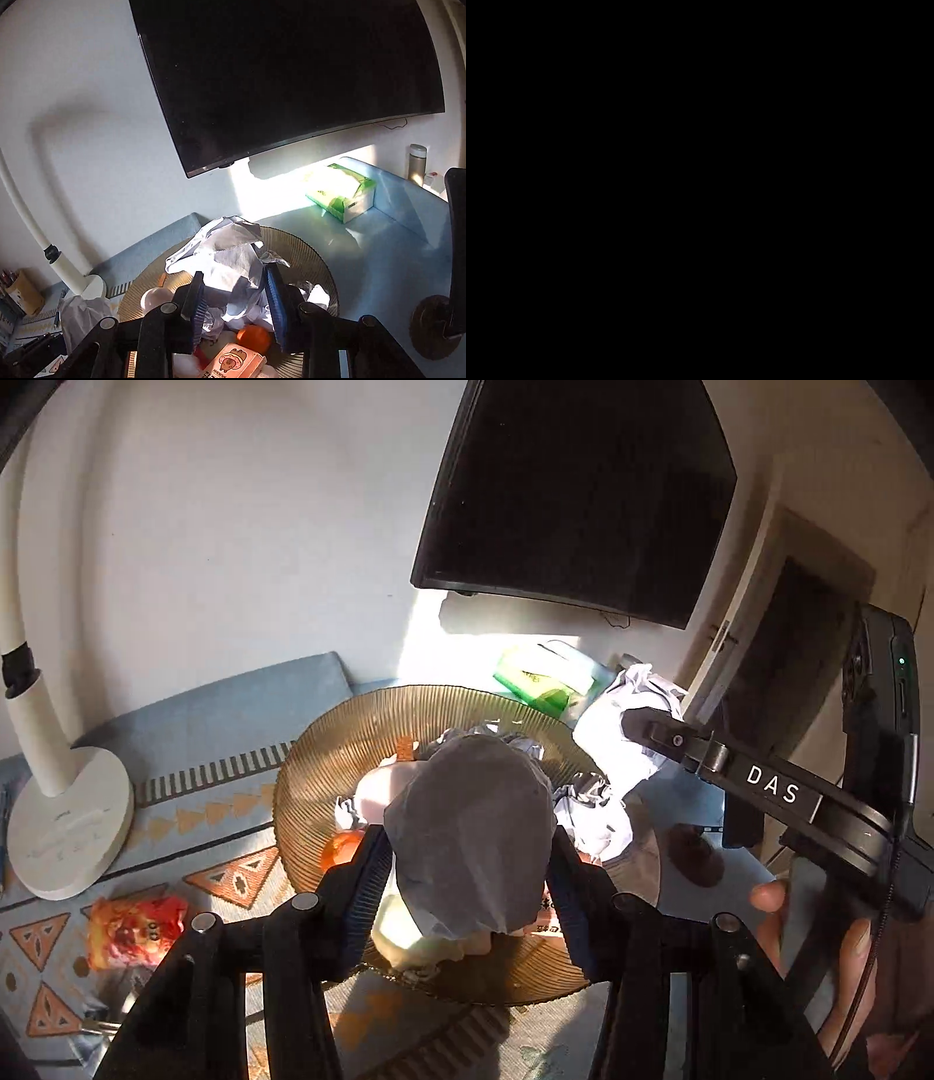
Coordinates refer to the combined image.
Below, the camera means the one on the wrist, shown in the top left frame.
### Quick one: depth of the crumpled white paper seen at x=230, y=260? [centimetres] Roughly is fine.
About 10 centimetres from the camera.

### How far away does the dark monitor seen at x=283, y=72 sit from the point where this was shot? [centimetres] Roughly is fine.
28 centimetres.

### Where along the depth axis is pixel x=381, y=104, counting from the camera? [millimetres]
Approximately 349 millimetres.

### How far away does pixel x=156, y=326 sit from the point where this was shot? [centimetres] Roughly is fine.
It's 6 centimetres away.

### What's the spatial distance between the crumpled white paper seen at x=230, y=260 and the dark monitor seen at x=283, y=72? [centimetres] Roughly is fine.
It comes to 30 centimetres.

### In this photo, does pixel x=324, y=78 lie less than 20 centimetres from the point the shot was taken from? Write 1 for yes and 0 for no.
0

